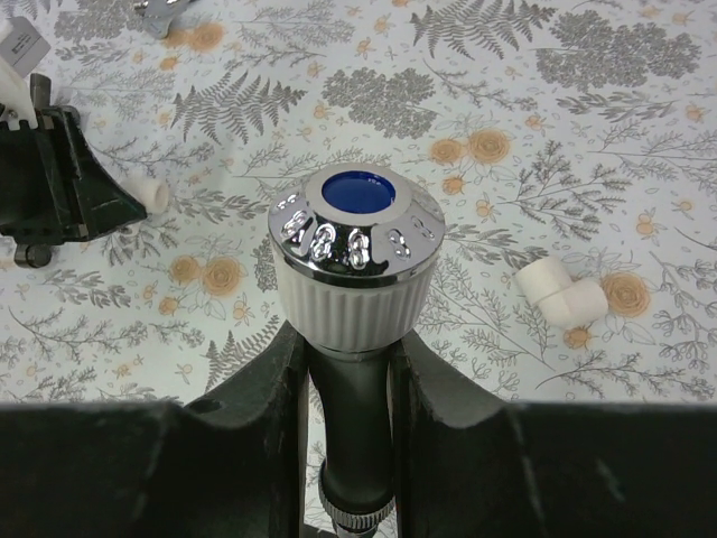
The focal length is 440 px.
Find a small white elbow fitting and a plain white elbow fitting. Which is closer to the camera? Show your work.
Small white elbow fitting: pixel (568, 305), depth ≈ 33.6 cm
Plain white elbow fitting: pixel (150, 191), depth ≈ 43.0 cm
Comparison: 33.6 < 43.0
Closer: small white elbow fitting
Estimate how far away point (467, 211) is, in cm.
40.9
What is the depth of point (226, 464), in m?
0.050
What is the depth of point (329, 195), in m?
0.093
